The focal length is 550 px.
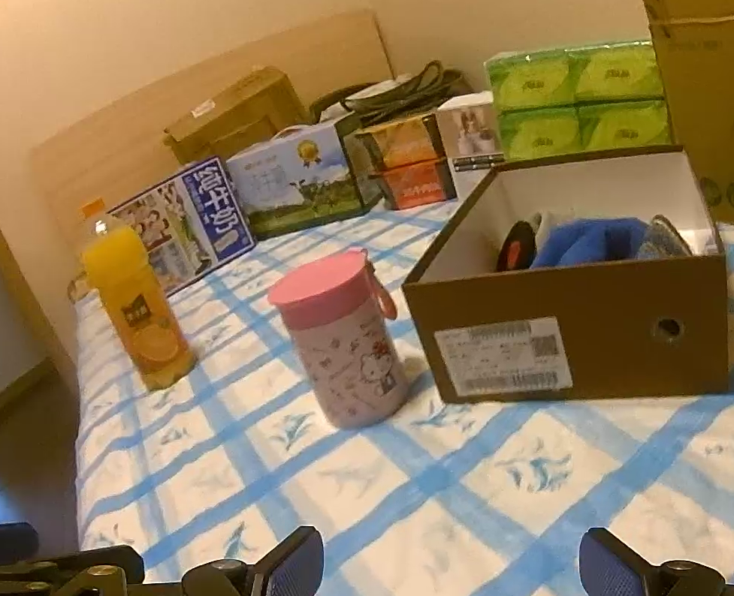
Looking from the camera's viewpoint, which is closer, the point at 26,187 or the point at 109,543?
the point at 109,543

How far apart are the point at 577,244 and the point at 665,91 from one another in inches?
11.70

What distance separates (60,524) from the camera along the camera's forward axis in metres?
1.582

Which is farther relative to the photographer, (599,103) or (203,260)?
(203,260)

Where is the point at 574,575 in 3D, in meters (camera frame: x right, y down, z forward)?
(0.120, 0.161, 0.284)

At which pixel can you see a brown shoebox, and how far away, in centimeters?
[573,326], 39.5 centimeters

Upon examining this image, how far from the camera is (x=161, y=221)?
3.650 ft

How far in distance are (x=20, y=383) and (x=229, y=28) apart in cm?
212.3

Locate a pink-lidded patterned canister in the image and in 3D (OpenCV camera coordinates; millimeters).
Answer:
(345, 341), at (-18, 36, 472)

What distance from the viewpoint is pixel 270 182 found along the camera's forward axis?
46.59 inches

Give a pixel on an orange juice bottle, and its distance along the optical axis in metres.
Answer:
(139, 312), 0.714 metres

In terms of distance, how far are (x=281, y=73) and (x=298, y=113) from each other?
0.152m

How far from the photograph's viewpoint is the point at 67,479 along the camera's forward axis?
1807 millimetres

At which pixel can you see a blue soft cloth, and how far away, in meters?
(585, 239), 0.507 meters

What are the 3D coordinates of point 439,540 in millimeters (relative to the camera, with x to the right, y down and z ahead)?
(47, 161, 349)

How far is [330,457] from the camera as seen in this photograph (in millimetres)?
474

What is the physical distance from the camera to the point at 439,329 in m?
0.446

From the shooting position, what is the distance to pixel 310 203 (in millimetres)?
1170

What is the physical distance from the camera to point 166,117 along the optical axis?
177.6 centimetres

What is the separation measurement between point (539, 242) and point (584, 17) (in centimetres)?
100.1

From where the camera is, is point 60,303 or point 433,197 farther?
point 60,303
